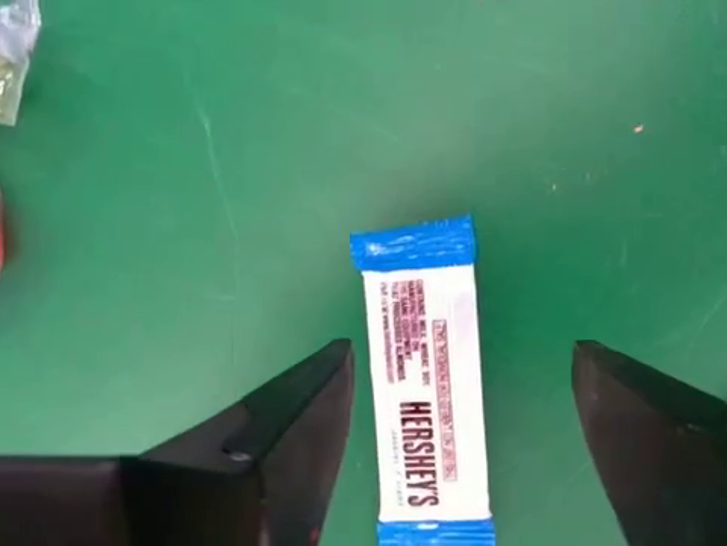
Query: Where along the depth axis is the white-and-blue candy bar seen at (424, 381), counting from the camera? Tell me briefly.
Result: Close to 0.126 meters.
Query: I need to know which is nearer the camera, the surface at (635, 320) or the surface at (31, 84). Tell me briefly.
Result: Looks like the surface at (635, 320).
Query: Could you check which is nearer to the camera, the surface at (94, 140) or the surface at (724, 64)? Answer in a sentence.
Result: Pretty sure it's the surface at (724, 64).
Query: What distance separates the surface at (12, 155) from the surface at (635, 320)? Tell me briefly.
Result: Somewhere around 0.184 meters.
Query: Tell me the distance from the camera to the surface at (12, 155). Answer in a sentence.
Result: That's 0.151 meters.
